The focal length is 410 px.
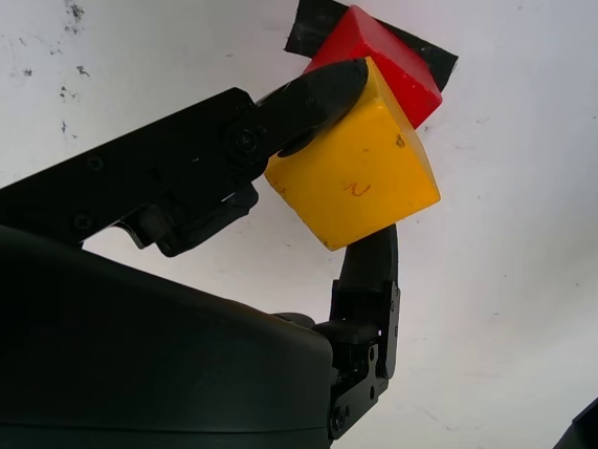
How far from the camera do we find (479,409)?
510mm

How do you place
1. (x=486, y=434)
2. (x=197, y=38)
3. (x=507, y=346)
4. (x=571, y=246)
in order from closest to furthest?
(x=197, y=38) < (x=571, y=246) < (x=507, y=346) < (x=486, y=434)

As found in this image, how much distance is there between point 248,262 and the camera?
1.054 feet

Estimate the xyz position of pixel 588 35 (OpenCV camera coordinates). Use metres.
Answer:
(0.141, -0.092, 0.201)

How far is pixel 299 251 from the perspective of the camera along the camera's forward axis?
1.020 feet

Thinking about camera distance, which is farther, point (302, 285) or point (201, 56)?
point (302, 285)

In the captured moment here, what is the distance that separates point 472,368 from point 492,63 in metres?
0.34

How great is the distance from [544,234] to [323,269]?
6.52 inches

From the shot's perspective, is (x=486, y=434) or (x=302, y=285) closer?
(x=302, y=285)

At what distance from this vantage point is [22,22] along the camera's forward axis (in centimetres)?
20.5

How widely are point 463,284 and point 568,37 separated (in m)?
0.20

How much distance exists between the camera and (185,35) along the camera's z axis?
20.7 cm

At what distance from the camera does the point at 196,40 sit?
208mm

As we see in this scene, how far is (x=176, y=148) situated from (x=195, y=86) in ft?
0.52

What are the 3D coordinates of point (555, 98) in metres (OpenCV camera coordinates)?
(0.140, -0.069, 0.224)

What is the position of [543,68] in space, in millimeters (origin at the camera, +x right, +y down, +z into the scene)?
(127, -81, 213)

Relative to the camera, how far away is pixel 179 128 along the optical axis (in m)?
0.08

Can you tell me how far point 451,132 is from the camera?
243mm

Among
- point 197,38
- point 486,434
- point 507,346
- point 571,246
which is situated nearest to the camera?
point 197,38

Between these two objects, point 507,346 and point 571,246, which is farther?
point 507,346

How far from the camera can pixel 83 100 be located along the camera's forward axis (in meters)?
0.23

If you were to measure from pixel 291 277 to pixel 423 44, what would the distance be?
7.67 inches

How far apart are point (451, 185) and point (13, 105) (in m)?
0.27
